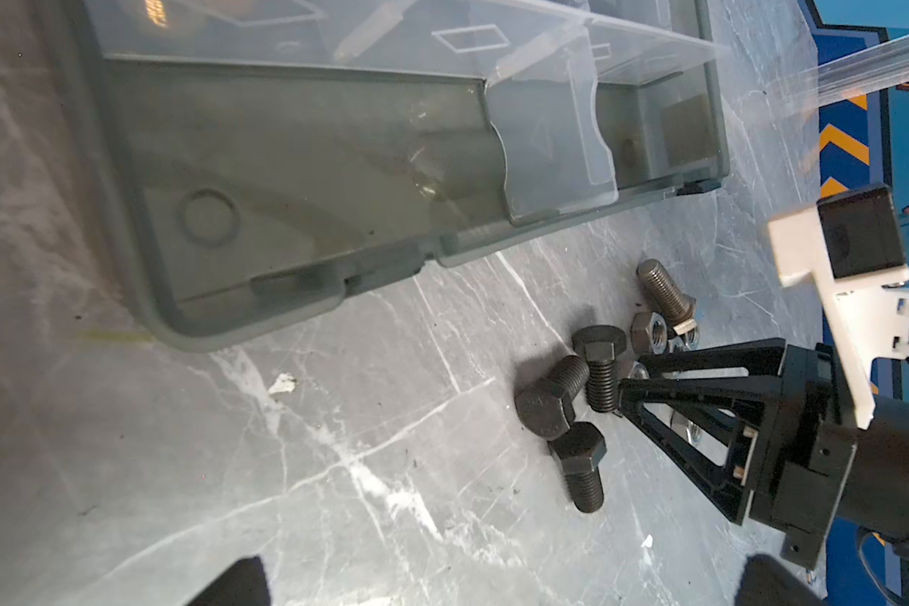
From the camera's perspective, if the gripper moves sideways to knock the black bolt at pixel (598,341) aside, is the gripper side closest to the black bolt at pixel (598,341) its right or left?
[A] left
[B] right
B

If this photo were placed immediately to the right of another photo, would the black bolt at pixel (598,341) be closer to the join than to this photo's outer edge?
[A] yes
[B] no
B

